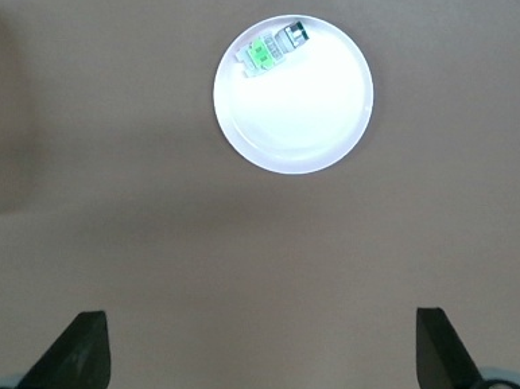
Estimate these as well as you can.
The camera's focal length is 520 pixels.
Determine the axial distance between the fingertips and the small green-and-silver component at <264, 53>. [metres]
0.434 m.
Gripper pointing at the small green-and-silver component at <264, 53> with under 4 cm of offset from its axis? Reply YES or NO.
NO
